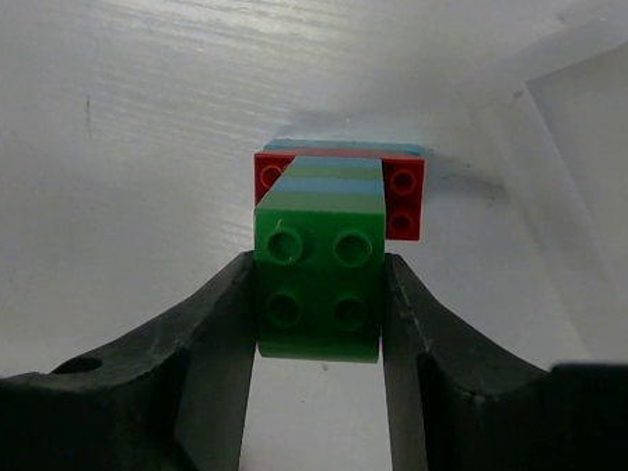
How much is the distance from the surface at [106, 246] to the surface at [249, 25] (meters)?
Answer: about 0.12 m
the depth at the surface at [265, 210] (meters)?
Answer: about 0.13 m
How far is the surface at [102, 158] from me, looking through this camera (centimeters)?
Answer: about 25 cm
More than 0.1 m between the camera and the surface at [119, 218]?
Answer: yes
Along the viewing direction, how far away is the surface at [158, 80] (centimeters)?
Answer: about 24 cm
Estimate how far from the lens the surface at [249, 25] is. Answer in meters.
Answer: about 0.23 m
